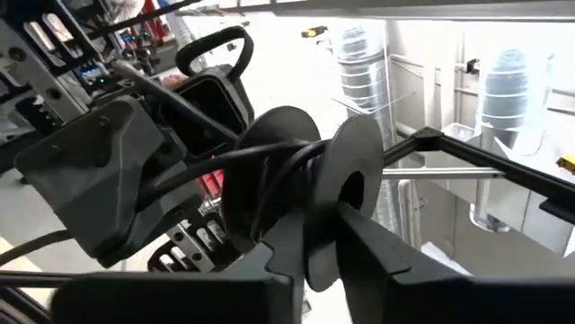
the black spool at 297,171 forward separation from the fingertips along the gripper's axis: 0.8 centimetres
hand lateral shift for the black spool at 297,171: 0.7 centimetres to the left
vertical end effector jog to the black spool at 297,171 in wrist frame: 1.4 centimetres up
